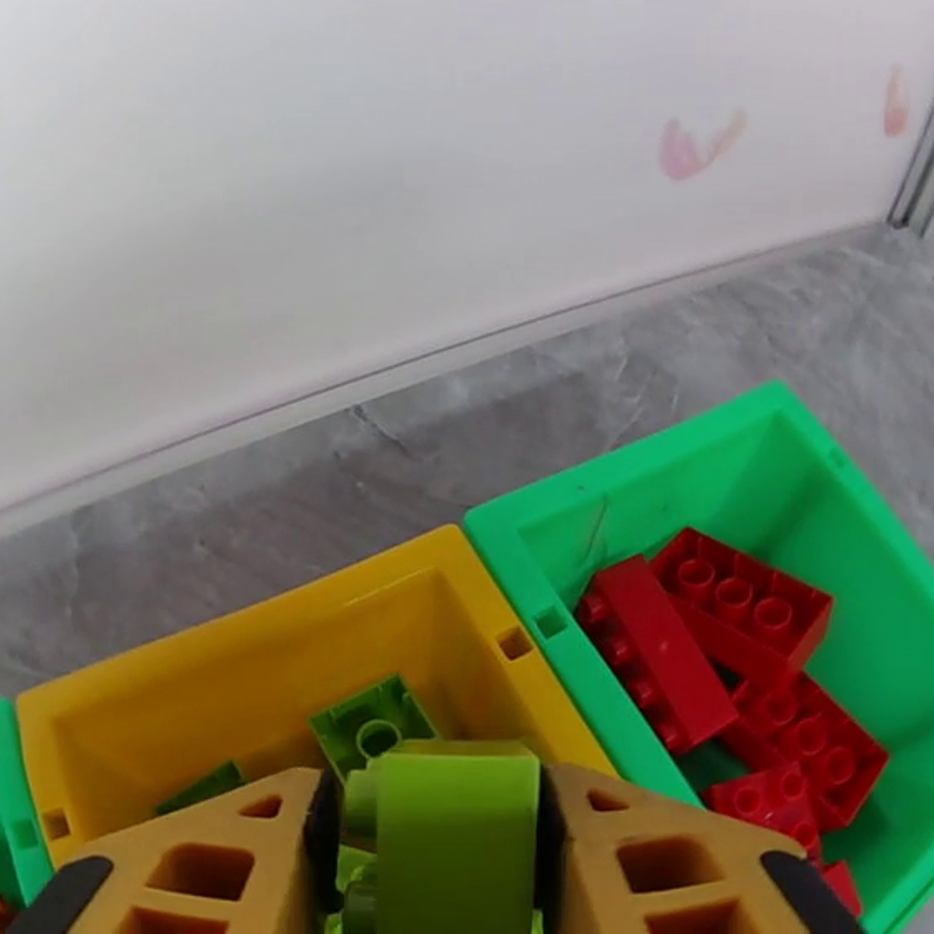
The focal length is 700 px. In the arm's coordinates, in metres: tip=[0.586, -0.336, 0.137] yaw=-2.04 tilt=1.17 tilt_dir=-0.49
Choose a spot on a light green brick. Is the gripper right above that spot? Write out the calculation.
Light green brick: pixel (451, 830)
Going straight down, the gripper lands at: (453, 790)
Offset right in the picture ≈ -0.001 m
Offset up in the picture ≈ -0.009 m
Picture right, in the arm's axes = (cos(yaw), sin(yaw)) = (cos(-2.04), sin(-2.04)) = (-0.452, -0.892)
Picture up, in the arm's axes = (-sin(yaw), cos(yaw)) = (0.892, -0.452)
Move = offset right * picture right + offset up * picture up = -0.001 * (-0.452, -0.892) + (-0.009) * (0.892, -0.452) = (-0.008, 0.005) m
Target = tip + move = (0.586, -0.336) + (-0.008, 0.005) = (0.578, -0.331) m
Distance to move = sqrt((-0.008)^2 + 0.005^2) = 0.009 m
Lined up (within 0.02 m)? 0.009 < 0.02, so yes
